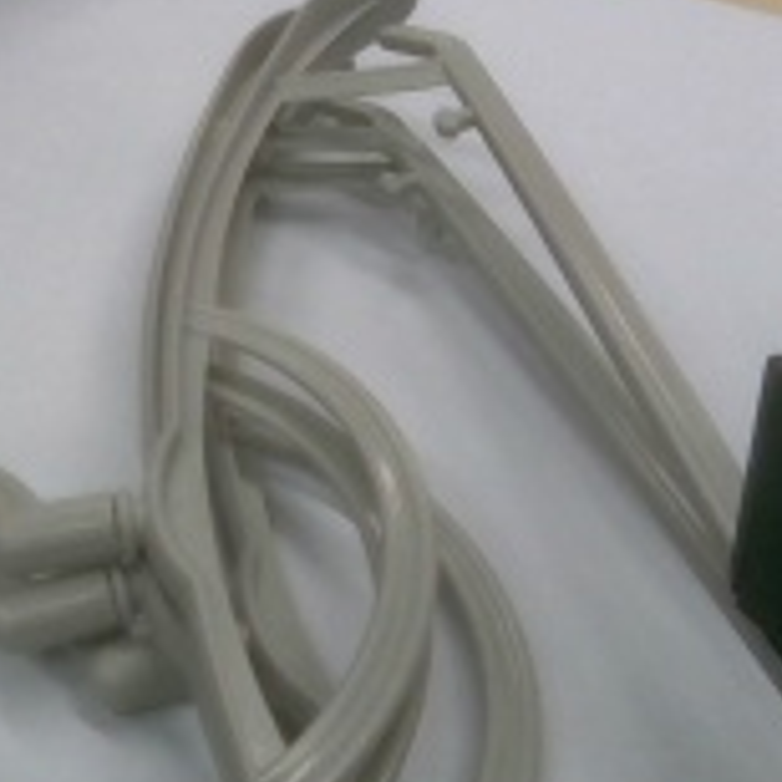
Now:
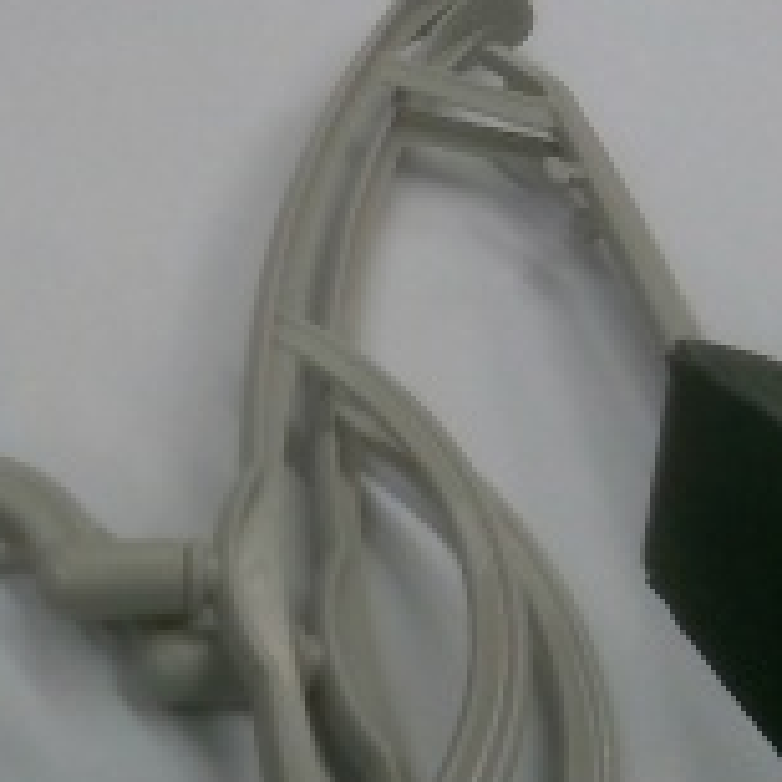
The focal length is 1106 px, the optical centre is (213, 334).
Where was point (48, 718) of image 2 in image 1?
[14, 748]
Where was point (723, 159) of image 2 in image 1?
[552, 142]
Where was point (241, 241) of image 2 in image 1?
[126, 310]
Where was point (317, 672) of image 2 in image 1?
[248, 649]
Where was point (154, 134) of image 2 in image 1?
[34, 239]
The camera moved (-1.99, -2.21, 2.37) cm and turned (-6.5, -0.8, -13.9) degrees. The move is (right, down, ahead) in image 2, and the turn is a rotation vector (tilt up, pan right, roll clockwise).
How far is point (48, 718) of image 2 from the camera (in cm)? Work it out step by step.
Same point in image 1: (14, 748)
Lens distortion: small
Corrected for the turn = (14, 748) rotated by (6.5, 0.8, 13.9) degrees = (-40, 555)
Shift in y = 555 − 718 = -163 px
Pixels from centre = 555 − 334 = 221 px
Depth = (focal length × move down − pixels from centre × move ahead) ÷ shift = (1106 × (-2.21) − 221 × 2.37) ÷ (-163) = (-2444.26 − 523.77) ÷ (-163) = -2968.03 ÷ (-163) = 18.2 cm
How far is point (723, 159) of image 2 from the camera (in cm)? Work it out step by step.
Same point in image 1: (552, 142)
Lens distortion: small
Corrected for the turn = (552, 142) rotated by (6.5, 0.8, 13.9) degrees = (629, 102)
Shift in x = 629 − 723 = -94 px
Pixels from centre = 629 − 213 = 416 px
Depth = (focal length × move right − pixels from centre × move ahead) ÷ shift = (1106 × (-1.99) − 416 × 2.37) ÷ (-94) = (-2200.94 − 985.92) ÷ (-94) = -3186.86 ÷ (-94) = 33.9 cm
